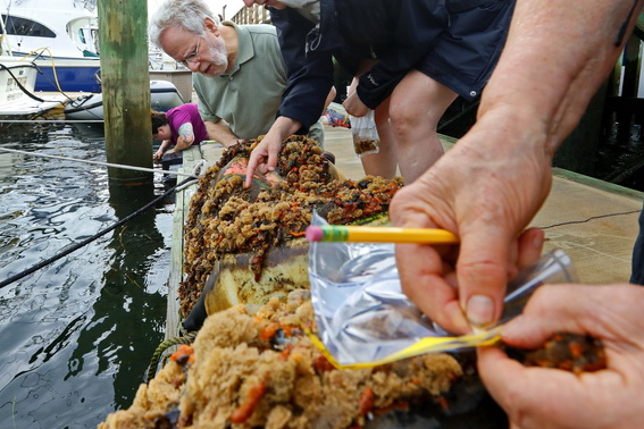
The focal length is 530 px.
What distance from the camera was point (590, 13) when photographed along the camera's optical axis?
38.0 inches

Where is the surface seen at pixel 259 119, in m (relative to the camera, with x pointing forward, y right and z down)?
(3.94, -0.46, -0.71)

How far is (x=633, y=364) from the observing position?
501 mm

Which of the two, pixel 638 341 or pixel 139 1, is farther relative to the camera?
pixel 139 1

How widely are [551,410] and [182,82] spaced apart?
16.4 meters

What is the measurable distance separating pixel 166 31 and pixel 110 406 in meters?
2.31

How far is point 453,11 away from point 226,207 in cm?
136

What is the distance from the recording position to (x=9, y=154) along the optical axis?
9.25 m

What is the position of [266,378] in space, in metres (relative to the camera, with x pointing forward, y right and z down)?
(0.77, -0.08, 0.23)

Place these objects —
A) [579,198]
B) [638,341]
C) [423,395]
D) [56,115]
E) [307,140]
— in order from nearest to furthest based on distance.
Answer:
1. [638,341]
2. [423,395]
3. [307,140]
4. [579,198]
5. [56,115]

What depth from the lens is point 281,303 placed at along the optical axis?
1.17 m

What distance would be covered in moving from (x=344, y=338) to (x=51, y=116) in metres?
14.3

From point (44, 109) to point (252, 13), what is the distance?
31.4 ft

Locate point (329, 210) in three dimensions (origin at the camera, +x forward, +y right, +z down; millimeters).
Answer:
(1812, 29, -15)

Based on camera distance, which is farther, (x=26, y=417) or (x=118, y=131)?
(x=118, y=131)

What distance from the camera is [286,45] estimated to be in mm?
2951

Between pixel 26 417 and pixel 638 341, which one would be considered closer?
pixel 638 341

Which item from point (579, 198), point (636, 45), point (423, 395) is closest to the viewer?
point (423, 395)

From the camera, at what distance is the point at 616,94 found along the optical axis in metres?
9.00

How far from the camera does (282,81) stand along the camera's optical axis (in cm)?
384

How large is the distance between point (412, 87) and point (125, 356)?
2.16 meters

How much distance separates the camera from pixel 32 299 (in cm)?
371

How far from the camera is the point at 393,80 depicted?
2.47 metres
